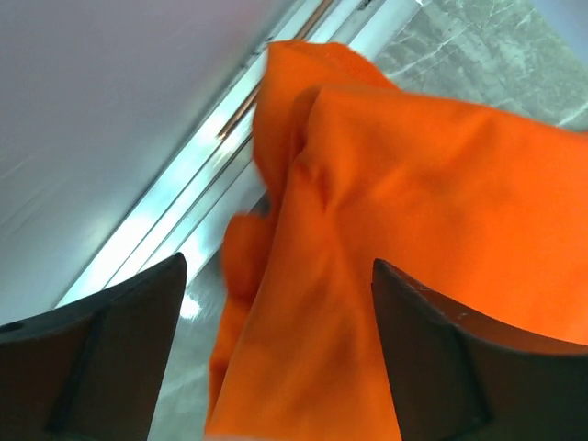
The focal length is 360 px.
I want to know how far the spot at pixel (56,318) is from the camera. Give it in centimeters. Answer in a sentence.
From the viewpoint of this photo, the spot at pixel (56,318) is 8.2 cm away.
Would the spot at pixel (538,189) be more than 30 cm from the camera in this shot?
no
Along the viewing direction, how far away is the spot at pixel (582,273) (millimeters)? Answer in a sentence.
The estimated depth of the spot at pixel (582,273) from the camera is 181 mm.
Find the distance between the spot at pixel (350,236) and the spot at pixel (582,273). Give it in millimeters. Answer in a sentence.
A straight line from the spot at pixel (350,236) to the spot at pixel (582,273) would be 123 mm long.
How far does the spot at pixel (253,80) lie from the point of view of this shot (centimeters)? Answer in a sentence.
The spot at pixel (253,80) has a depth from the camera of 18.8 cm.
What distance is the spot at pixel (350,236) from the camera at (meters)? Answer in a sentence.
Seen from the camera, the spot at pixel (350,236) lies at a depth of 0.170 m.
